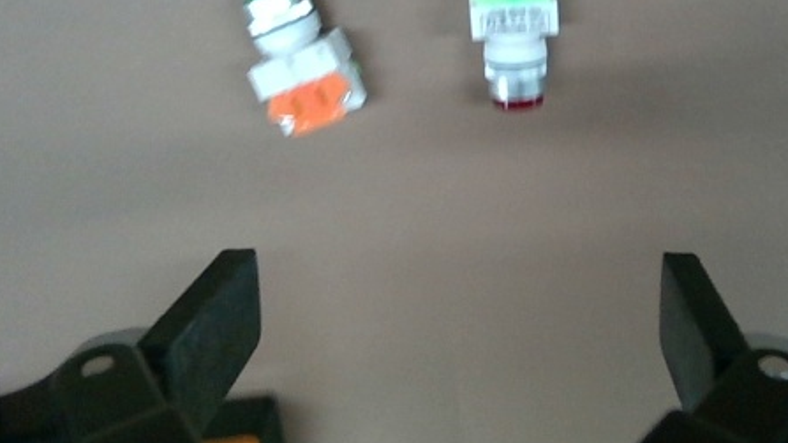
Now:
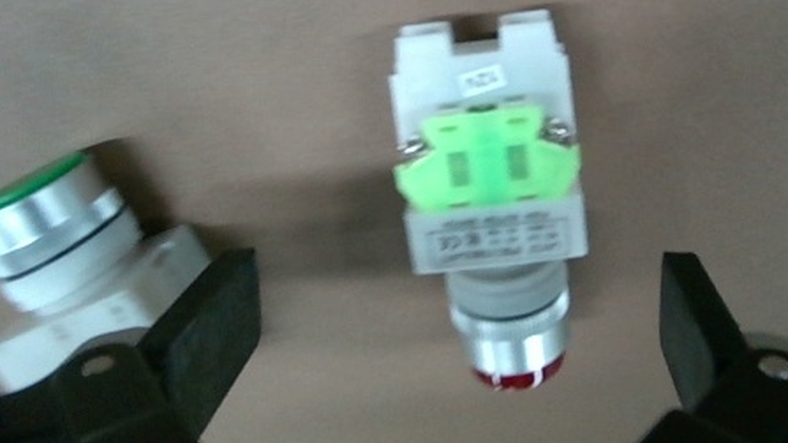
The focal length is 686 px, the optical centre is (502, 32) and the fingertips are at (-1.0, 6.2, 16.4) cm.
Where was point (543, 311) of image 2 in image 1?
[534, 67]
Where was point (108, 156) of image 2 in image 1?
out of view
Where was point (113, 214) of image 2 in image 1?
[310, 10]
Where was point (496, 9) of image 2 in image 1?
out of view
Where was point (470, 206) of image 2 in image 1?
[502, 3]
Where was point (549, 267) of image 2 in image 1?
[538, 38]
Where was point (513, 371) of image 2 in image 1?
[515, 100]
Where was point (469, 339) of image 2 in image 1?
[493, 83]
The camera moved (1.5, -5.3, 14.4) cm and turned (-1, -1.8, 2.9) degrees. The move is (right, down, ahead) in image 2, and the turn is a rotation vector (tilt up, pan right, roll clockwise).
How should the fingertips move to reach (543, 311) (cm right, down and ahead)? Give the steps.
Match in image 1: (534, 67)
Lens distortion: small
Corrected for the turn = (534, 67) rotated by (1, 1.8, -2.9) degrees = (557, 53)
Shift in y = 53 - 311 = -258 px
Pixels from centre = 53 - 32 = 21 px
Depth = (focal length × move down - pixels from centre × move ahead) / shift = (686 × (-5.3) - 21 × 14.4) / (-258) = (-3635.8 - 302.4) / (-258) = -3938.2 / (-258) = 15.3 cm
Right of the camera = (x - centre x) × depth / focal length = (543 - 502) × 15.3 / 686 = 0.9 cm
Down from the camera = (y - centre y) × depth / focal length = (311 - 32) × 15.3 / 686 = 6.2 cm
Offset = (right, down, depth) - fingertips = (0.9, 6.2, 15.3) - (-1.0, 6.2, 16.4) = (1.9, 0.0, -1.1) cm
Would the fingertips close on that exact spot? yes
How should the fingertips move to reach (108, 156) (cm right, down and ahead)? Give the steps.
Match in image 1: out of view, so can't triangulate
Depth ≈ 16.6 cm
Right of the camera ≈ -9.7 cm
Down from the camera ≈ 3.0 cm
Offset = (right, down, depth) - fingertips = (-9.7, 3.0, 16.6) - (-1.0, 6.2, 16.4) = (-8.7, -3.2, 0.2) cm
Would the fingertips close on that exact spot? no
